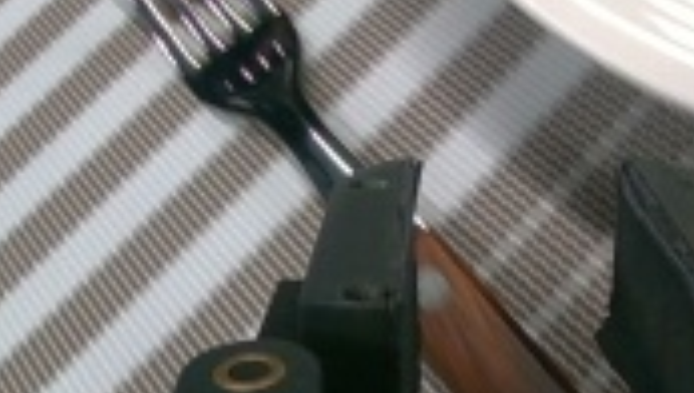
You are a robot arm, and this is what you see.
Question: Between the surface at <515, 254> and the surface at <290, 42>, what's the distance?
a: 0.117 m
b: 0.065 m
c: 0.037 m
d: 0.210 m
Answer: b

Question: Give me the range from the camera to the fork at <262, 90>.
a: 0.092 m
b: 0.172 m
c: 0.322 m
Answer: b

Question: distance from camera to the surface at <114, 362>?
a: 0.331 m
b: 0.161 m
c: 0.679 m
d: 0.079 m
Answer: b

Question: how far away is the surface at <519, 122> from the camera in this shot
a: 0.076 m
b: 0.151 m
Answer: b

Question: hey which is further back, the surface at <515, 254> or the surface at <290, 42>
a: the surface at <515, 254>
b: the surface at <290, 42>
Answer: b

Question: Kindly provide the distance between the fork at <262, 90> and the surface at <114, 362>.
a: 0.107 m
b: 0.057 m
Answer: b

